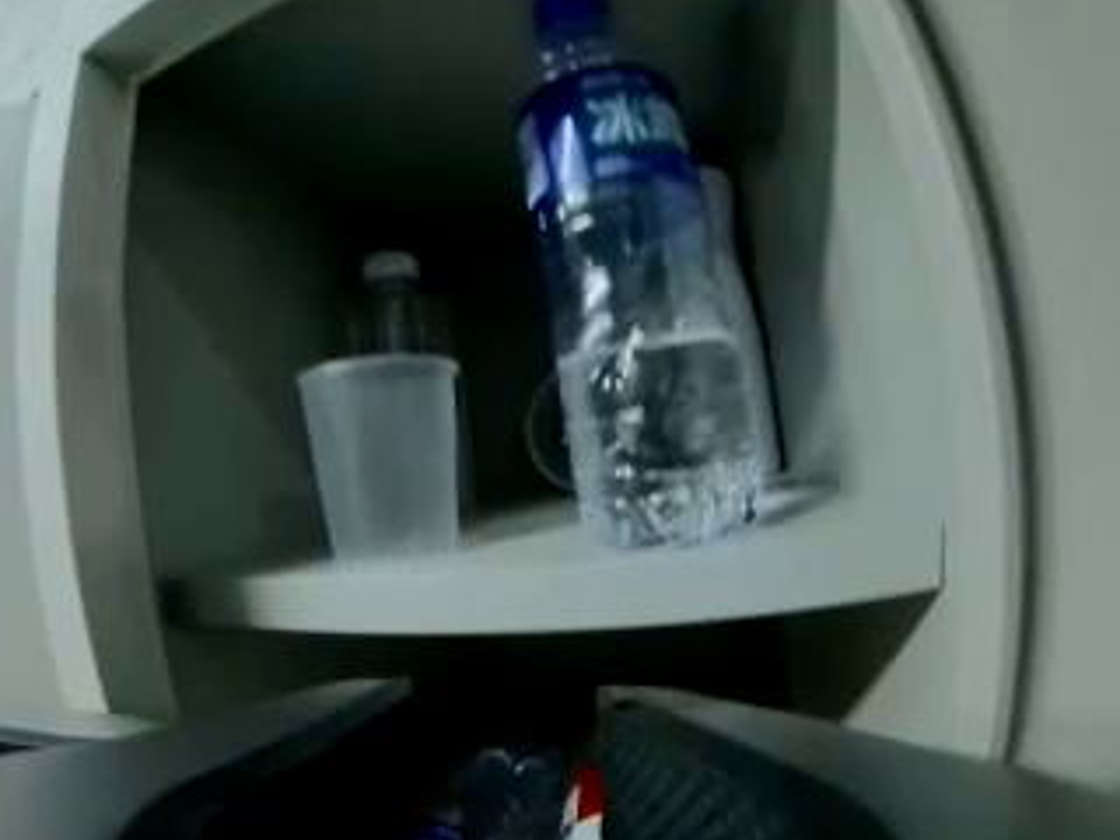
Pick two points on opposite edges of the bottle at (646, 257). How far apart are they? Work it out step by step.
Physical size ≈ 5.7 cm
Edges: (546, 274), (709, 248)
Apparent size = √((709 - 546)² + (274 - 248)²) = 165 px
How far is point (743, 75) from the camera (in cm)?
24.4
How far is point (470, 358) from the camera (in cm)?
44.4
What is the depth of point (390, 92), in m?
0.25
